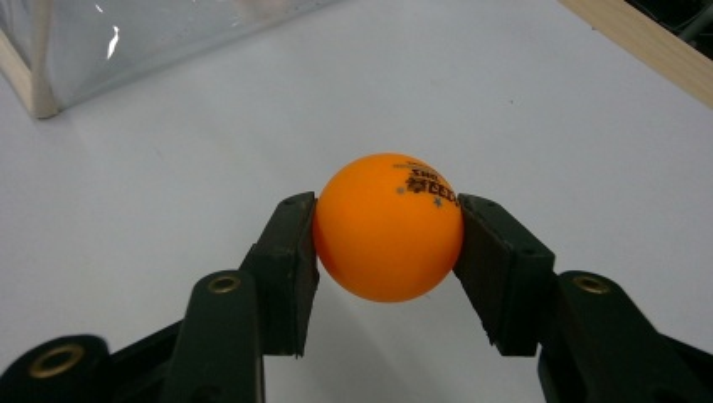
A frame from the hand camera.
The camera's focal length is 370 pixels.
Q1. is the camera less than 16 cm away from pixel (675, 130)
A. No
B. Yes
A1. A.

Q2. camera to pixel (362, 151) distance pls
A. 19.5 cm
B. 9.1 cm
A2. A.

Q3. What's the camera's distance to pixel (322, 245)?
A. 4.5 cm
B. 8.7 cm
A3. B.

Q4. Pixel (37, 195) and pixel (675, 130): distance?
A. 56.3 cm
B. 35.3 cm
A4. B.

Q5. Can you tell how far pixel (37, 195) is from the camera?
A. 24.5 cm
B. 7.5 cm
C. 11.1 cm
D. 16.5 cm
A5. D.

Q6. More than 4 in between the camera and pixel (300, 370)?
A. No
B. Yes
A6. B.

